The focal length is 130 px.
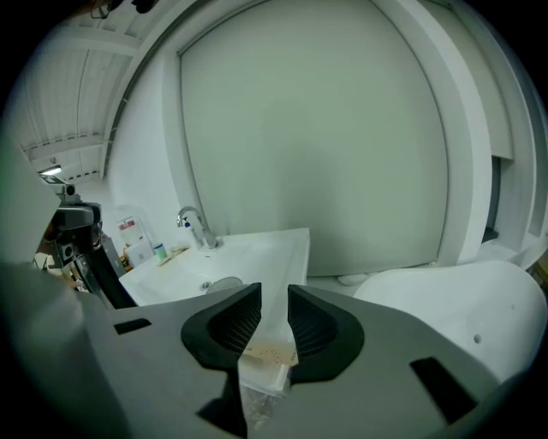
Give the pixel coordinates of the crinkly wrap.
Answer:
[267, 356]

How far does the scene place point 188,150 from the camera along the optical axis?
0.75 meters

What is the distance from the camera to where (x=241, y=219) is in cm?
78.0

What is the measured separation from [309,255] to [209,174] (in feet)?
2.58

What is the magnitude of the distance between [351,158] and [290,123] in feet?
1.04

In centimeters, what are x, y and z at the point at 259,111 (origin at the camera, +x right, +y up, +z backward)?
(-7.4, 53.9, -53.8)

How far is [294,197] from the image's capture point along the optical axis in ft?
2.08

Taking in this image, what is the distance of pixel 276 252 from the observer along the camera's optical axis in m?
0.51

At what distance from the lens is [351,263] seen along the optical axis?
63.8 centimetres

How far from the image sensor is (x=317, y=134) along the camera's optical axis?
50.2 cm

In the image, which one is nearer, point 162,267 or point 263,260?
point 263,260

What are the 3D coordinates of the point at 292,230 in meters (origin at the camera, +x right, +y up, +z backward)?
(0.076, -0.050, -0.546)

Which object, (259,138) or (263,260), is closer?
(263,260)

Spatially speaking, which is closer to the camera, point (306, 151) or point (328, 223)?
point (306, 151)

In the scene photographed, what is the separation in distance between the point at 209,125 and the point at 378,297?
3.847 ft

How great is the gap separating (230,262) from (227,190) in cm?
43.4

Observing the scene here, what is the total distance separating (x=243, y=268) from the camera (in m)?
0.47

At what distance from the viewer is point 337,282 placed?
64.2cm
